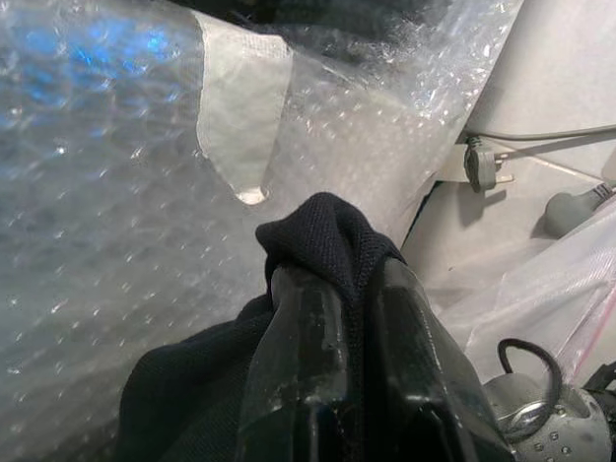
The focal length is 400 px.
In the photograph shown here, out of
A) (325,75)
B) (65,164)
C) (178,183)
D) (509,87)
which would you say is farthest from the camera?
(509,87)

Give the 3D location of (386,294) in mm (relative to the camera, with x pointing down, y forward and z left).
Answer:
(11, 73, -14)

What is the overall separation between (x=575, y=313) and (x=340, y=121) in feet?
1.207

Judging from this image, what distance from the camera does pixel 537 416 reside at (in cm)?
23.0

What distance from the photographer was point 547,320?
16.09 inches

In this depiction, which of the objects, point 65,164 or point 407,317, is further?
point 65,164

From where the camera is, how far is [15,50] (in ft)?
0.250

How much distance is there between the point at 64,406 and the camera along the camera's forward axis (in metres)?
0.120

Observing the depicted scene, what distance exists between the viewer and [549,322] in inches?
16.08

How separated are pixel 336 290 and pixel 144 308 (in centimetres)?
8.2

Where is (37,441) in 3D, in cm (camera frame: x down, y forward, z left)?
(6.2, 11.7, 7.9)

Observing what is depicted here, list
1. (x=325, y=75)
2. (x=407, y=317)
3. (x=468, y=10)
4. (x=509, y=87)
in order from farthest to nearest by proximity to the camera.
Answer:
(x=509, y=87) → (x=468, y=10) → (x=325, y=75) → (x=407, y=317)

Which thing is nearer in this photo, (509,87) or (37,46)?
(37,46)

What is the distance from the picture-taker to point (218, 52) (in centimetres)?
11.2

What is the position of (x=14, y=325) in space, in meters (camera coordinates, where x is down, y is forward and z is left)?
(0.024, 0.101, 0.074)

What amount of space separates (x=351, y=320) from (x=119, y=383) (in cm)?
9.9

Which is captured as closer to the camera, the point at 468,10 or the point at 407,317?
the point at 407,317

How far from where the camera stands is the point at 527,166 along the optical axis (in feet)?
1.468

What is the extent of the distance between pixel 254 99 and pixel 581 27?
428 millimetres

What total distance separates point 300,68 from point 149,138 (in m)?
0.062

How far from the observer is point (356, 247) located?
86 millimetres

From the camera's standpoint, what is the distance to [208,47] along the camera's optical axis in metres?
0.110

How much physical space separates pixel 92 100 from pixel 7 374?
0.074 meters
